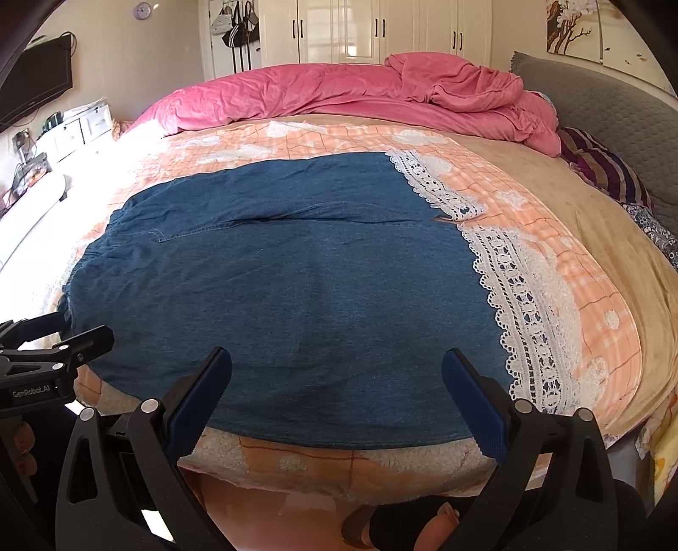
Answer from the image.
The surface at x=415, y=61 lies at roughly 67 cm from the camera.
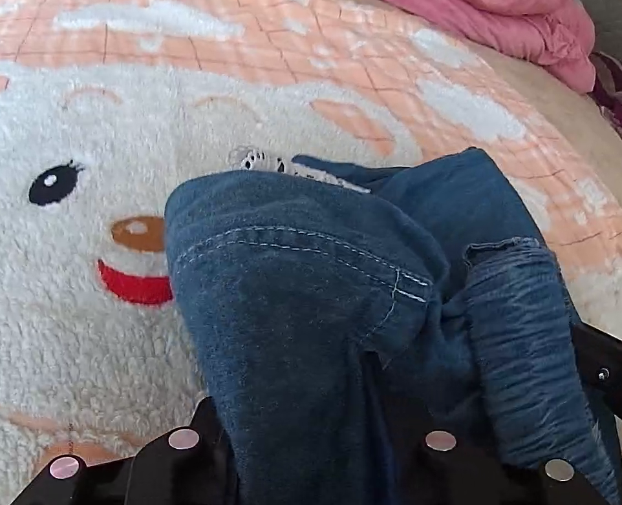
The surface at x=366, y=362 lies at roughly 10 cm from the camera.
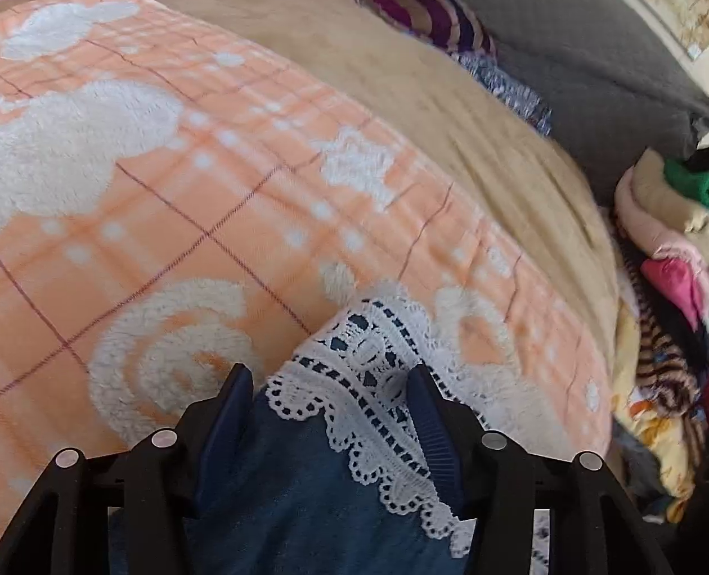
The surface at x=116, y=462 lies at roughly 6 cm from the camera.
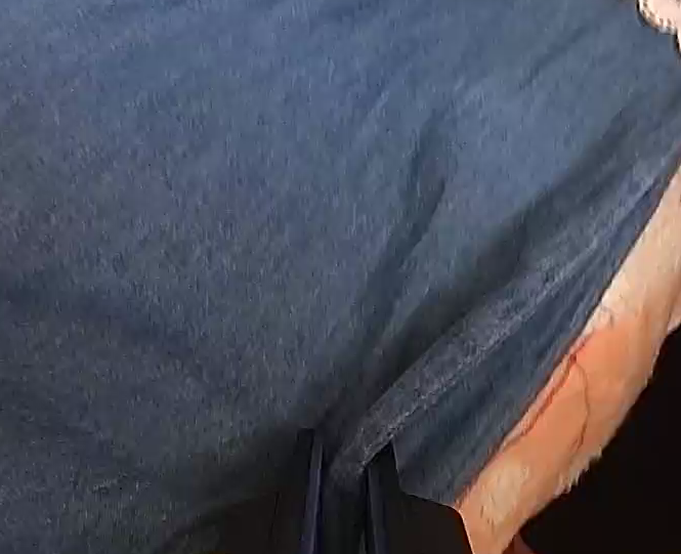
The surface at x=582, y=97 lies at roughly 16 cm from the camera.
